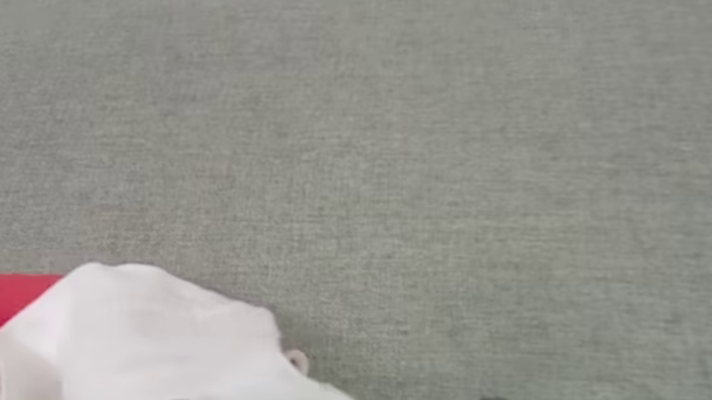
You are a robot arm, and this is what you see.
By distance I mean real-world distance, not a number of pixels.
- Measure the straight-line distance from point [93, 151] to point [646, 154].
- 17.4 centimetres
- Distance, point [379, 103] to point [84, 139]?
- 10.0 centimetres
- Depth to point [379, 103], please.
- 23.2 centimetres
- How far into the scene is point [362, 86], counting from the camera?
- 23.7 centimetres
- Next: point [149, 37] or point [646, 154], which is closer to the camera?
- Point [646, 154]
